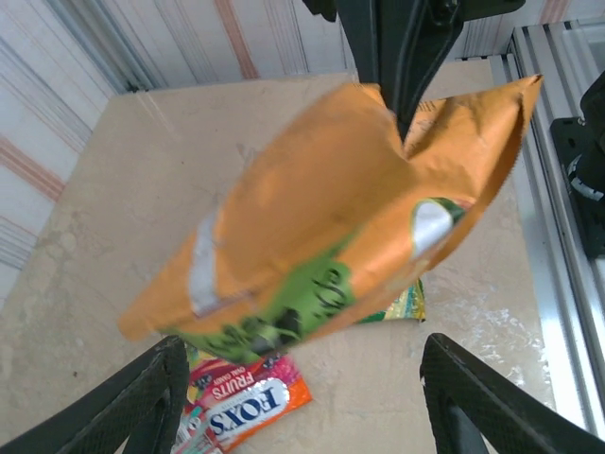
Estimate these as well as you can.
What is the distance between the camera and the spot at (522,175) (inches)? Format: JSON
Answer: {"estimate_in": 18.4}
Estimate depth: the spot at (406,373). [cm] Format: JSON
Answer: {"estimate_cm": 38.0}
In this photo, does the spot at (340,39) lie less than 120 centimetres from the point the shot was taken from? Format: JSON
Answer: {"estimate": true}
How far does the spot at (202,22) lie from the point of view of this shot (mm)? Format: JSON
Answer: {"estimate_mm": 657}
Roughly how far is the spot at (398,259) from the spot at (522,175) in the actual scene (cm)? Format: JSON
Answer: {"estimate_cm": 42.4}
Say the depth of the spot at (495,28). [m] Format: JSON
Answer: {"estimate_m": 0.605}
